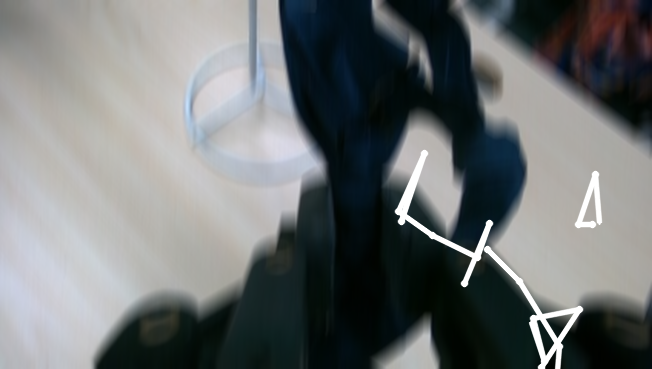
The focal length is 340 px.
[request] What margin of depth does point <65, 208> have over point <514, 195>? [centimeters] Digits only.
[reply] 14.9
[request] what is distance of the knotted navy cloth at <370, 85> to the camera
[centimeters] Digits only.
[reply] 9.6
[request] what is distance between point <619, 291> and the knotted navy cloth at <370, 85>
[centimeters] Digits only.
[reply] 35.1
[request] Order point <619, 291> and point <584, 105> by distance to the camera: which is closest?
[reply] point <619, 291>
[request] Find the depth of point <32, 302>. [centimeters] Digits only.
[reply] 21.7
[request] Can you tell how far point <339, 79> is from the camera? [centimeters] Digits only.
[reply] 9.4
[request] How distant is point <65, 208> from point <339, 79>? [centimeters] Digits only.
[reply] 25.0
